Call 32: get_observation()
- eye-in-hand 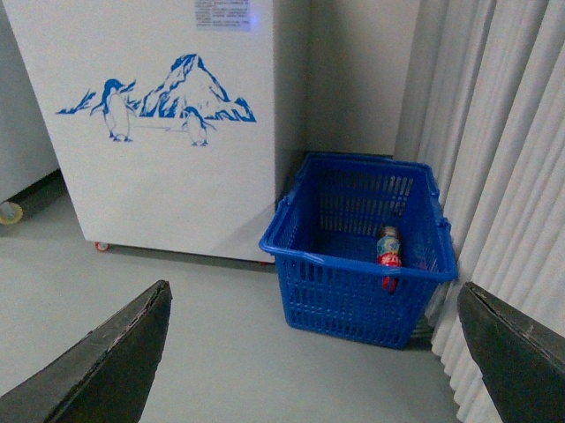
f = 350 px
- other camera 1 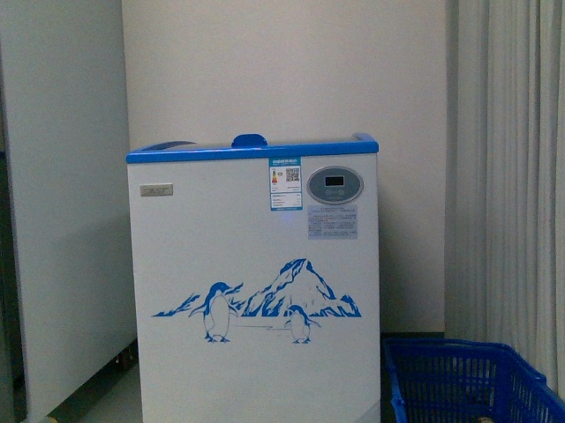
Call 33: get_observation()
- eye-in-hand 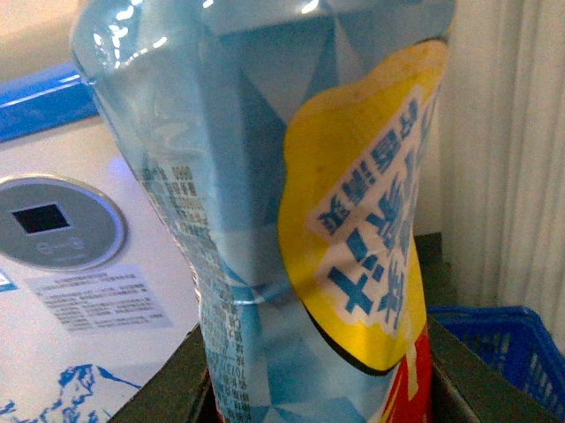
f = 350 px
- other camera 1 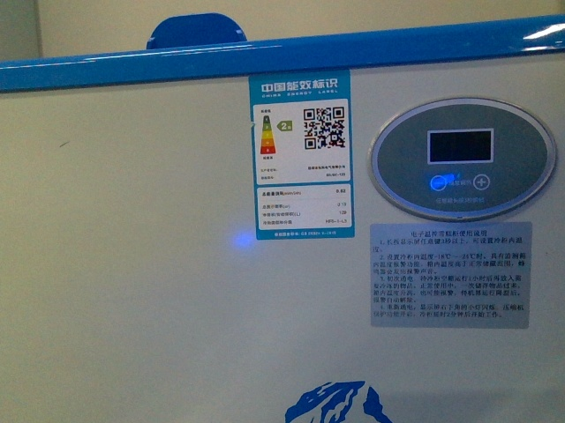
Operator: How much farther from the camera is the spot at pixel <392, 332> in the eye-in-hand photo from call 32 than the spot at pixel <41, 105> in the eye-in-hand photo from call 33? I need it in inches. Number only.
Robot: 20.2
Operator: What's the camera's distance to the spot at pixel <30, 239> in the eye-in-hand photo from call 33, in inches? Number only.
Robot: 9.4
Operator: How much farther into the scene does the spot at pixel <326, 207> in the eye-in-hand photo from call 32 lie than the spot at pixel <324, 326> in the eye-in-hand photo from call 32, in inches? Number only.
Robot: 10.0
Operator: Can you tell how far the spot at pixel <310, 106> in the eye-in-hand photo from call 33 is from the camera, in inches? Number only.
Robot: 2.0
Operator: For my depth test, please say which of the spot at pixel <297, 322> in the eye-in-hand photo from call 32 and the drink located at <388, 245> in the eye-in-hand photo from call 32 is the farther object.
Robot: drink located at <388, 245> in the eye-in-hand photo from call 32
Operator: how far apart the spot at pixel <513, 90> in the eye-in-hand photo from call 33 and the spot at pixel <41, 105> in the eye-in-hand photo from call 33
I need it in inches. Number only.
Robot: 19.4
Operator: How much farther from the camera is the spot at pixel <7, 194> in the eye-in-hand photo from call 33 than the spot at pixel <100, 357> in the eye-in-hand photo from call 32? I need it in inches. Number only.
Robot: 5.9
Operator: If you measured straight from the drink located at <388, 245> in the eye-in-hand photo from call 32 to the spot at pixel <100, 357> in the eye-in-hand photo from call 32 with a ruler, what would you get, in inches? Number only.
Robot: 33.8
